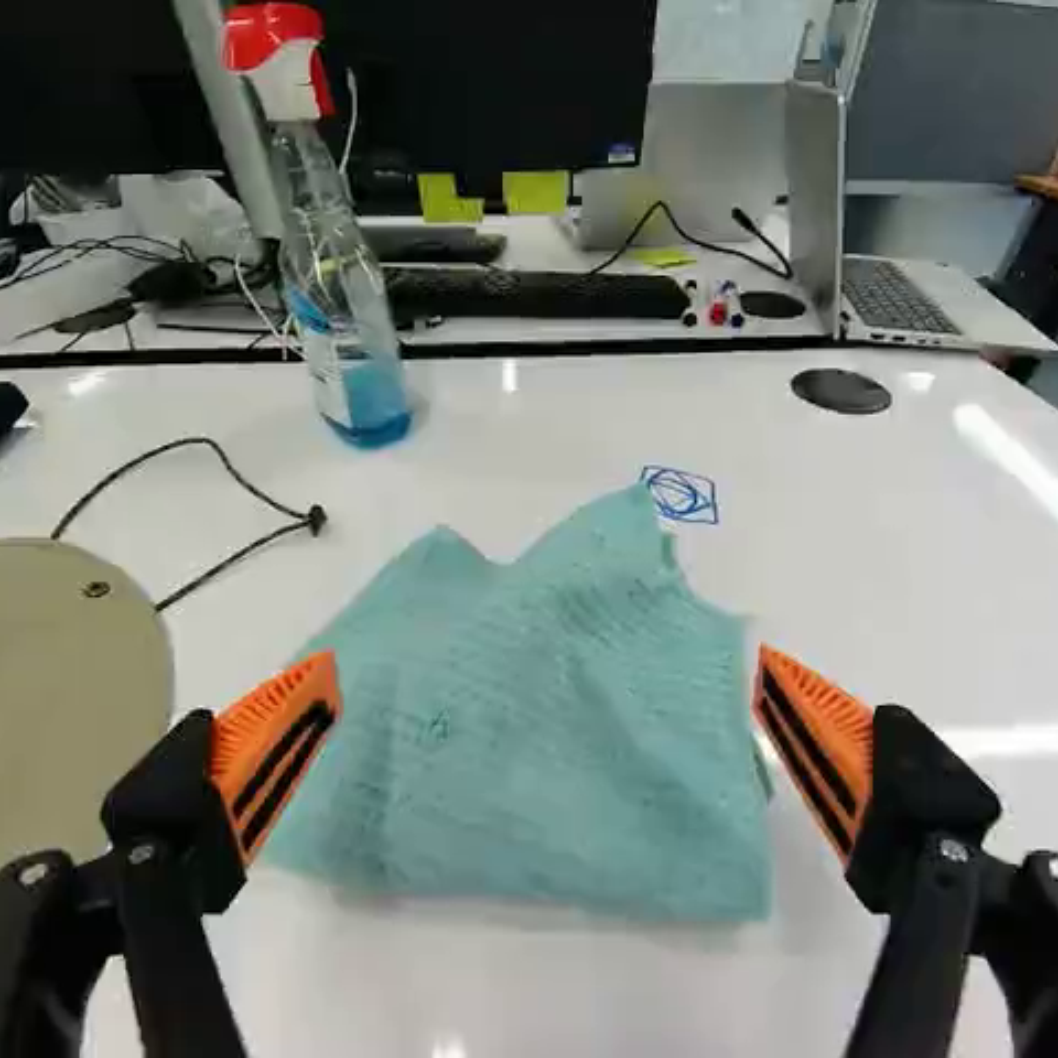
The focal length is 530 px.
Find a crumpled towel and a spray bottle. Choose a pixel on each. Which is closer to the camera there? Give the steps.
Crumpled towel: pixel (532, 739), depth ≈ 22.0 cm
Spray bottle: pixel (340, 298), depth ≈ 35.2 cm
Depths: 22.0 < 35.2
Closer to the camera: crumpled towel
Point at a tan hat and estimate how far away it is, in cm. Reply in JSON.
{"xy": [16, 730], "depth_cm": 22.2}
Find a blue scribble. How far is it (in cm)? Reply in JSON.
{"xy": [679, 497], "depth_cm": 38.8}
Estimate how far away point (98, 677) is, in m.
0.25
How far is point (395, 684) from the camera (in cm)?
23.4
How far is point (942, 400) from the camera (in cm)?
49.6
